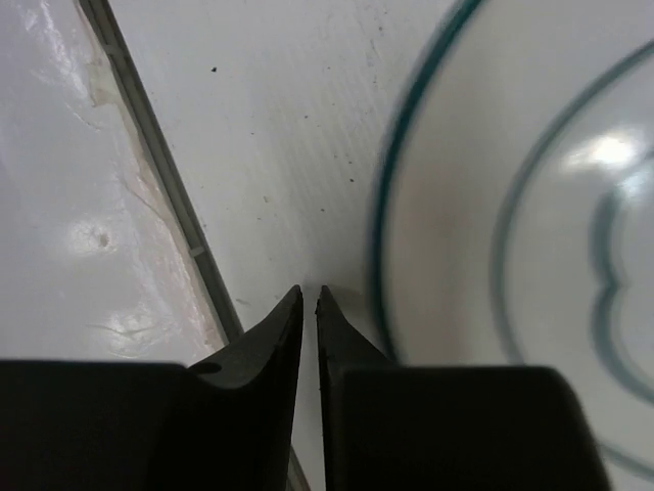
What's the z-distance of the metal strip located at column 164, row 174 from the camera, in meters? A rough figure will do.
The depth is 0.17 meters.
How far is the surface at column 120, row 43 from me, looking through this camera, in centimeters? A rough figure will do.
16 centimeters.
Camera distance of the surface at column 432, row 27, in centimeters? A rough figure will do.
11 centimeters or so.
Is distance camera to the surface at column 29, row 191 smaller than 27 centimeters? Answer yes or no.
Yes
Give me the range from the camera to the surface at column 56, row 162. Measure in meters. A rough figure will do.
The depth is 0.19 meters.
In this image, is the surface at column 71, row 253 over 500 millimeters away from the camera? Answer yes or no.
No
